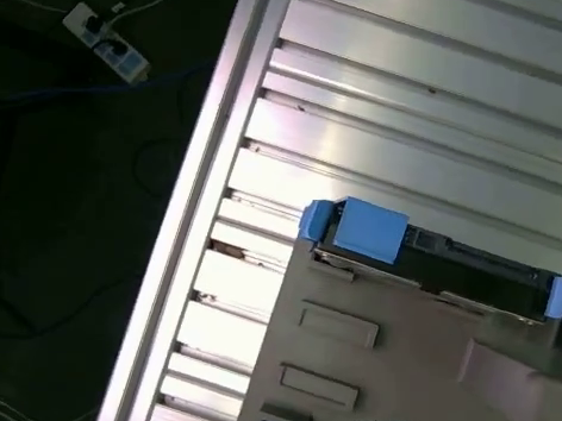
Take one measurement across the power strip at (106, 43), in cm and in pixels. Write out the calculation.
Actual span ≈ 25.1 cm
Edges: (70, 11), (146, 79)
Span in the image = √((146 − 70)² + (79 − 11)²) = 102 px
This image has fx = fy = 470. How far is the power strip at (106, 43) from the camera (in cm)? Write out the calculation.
Distance from the camera = focal length × actual span / span in the image = 470 × 25.1 / 102 = 115.7 cm
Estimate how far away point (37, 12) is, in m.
1.182
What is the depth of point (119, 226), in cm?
118.3
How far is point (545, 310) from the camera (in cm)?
18.8
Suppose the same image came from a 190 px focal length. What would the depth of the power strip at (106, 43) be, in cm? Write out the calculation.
Distance from the camera = focal length × actual span / span in the image = 190 × 25.1 / 102 = 46.8 cm
